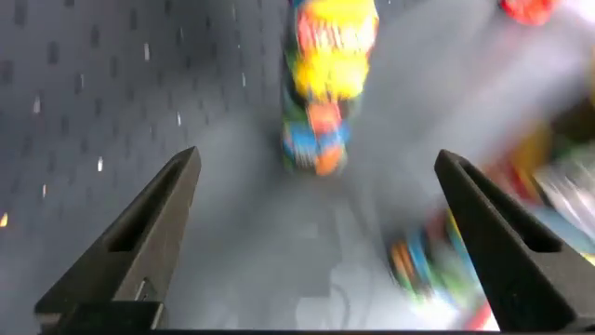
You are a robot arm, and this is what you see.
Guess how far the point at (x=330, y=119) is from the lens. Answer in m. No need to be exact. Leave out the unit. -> 0.23
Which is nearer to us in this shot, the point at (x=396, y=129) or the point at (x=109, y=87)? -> point at (x=109, y=87)
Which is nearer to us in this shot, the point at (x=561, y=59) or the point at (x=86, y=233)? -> point at (x=86, y=233)
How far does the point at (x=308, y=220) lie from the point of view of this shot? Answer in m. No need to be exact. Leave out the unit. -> 0.28
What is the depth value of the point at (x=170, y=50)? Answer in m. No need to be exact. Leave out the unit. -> 0.25
